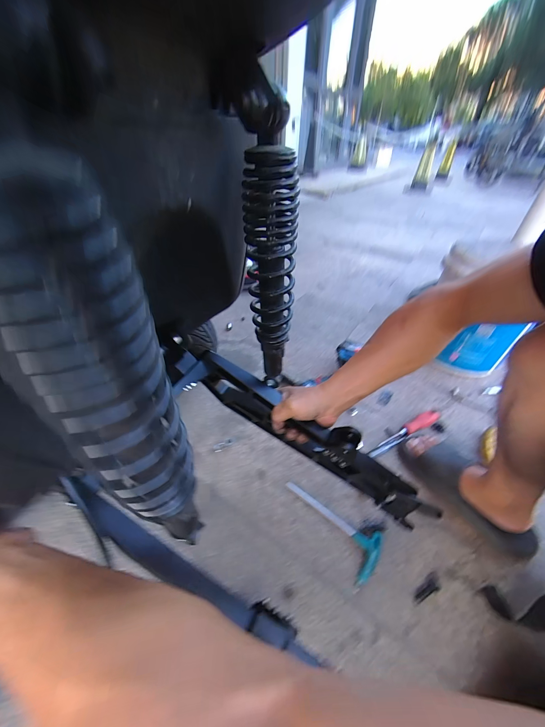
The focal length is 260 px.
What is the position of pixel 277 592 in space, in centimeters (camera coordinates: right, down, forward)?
(0.8, 37.3, 43.0)

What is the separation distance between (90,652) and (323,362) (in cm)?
78.5

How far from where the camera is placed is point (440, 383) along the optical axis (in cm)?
78.9

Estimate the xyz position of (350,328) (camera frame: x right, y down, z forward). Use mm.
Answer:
(304, -135, 1023)

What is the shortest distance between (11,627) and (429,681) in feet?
1.646

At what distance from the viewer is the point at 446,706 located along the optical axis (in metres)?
0.111

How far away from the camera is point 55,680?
0.132 meters

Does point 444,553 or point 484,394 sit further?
point 484,394

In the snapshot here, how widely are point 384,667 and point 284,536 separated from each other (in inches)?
8.17

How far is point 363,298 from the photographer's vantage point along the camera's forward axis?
1.220 m

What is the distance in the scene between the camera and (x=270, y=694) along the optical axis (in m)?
0.124

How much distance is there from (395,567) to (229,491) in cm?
32.5

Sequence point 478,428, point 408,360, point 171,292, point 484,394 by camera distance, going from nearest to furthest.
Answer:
point 171,292 < point 408,360 < point 478,428 < point 484,394

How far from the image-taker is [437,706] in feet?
0.366

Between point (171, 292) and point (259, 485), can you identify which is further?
point (259, 485)

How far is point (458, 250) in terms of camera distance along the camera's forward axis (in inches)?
29.04

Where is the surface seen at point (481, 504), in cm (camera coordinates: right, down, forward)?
(38.1, 25.6, 48.2)

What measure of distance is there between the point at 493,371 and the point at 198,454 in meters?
0.866

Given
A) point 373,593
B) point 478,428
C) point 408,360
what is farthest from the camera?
point 478,428

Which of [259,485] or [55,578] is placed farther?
[259,485]

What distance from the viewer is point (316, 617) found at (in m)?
0.409

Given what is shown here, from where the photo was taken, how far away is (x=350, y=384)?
1.268 ft

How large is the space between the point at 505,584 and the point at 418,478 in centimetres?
19.2
